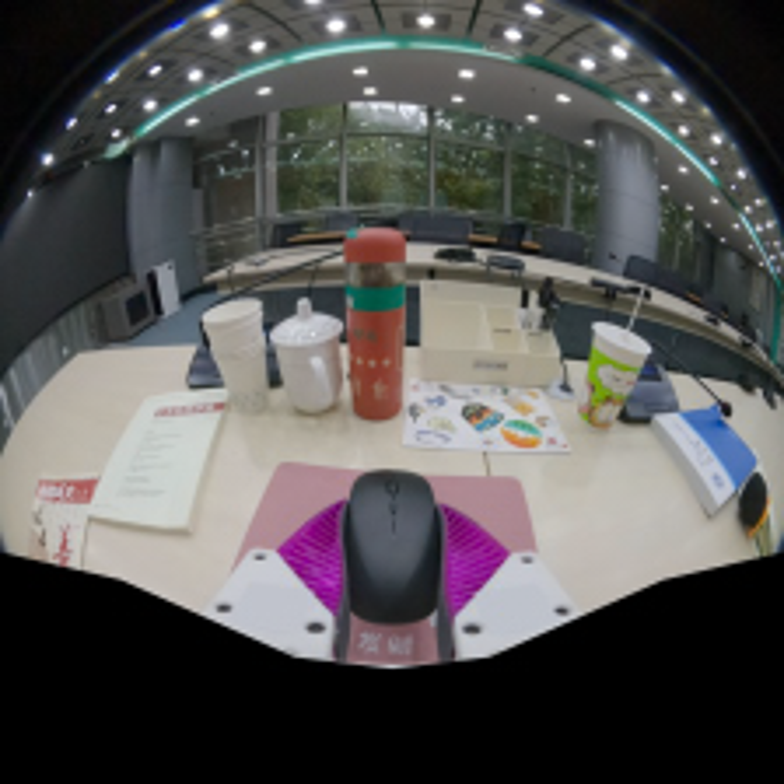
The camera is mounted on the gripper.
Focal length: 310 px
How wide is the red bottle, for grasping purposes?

2.4 inches

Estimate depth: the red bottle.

11.1 inches

